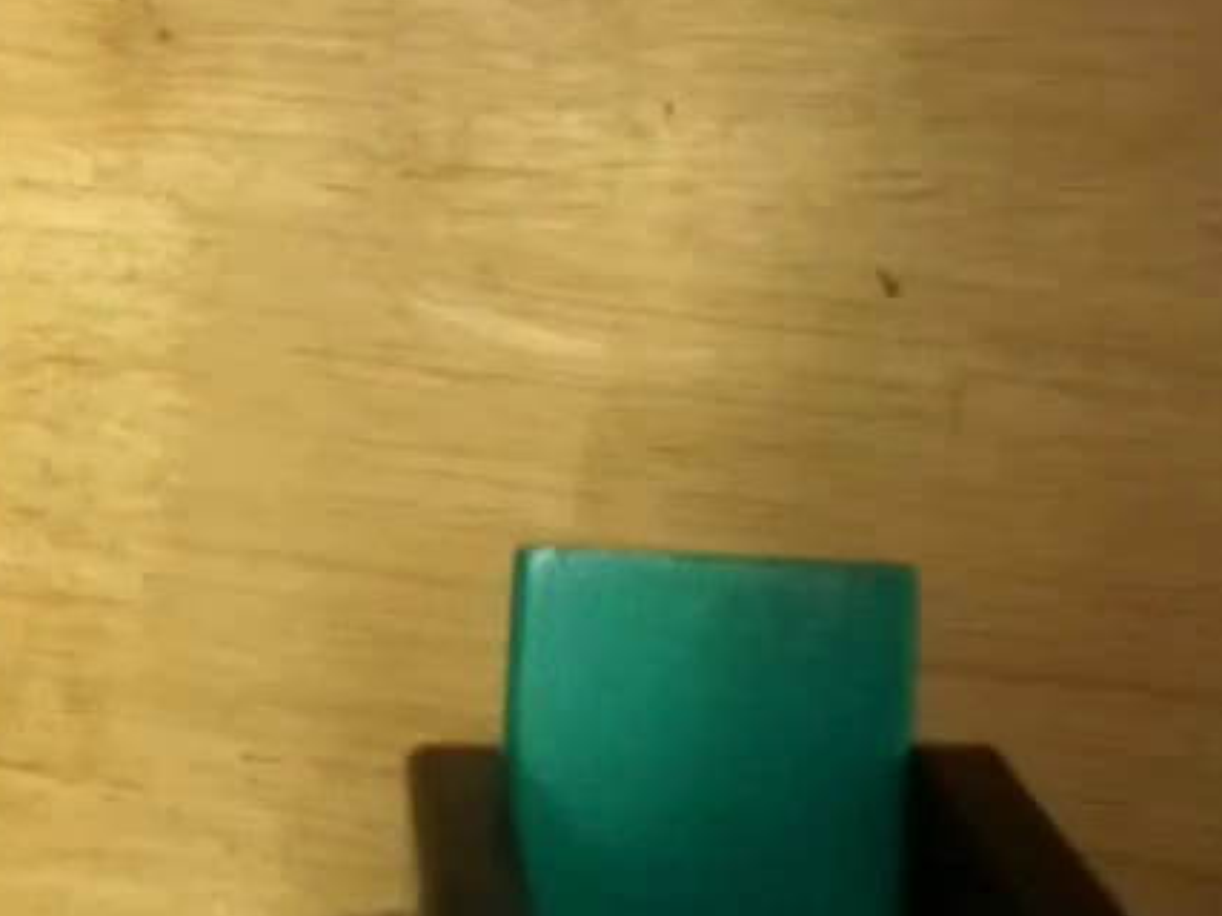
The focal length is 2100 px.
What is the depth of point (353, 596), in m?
0.254
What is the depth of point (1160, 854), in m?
0.240
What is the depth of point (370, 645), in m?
0.254
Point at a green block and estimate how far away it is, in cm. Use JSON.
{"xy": [702, 671], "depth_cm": 16.7}
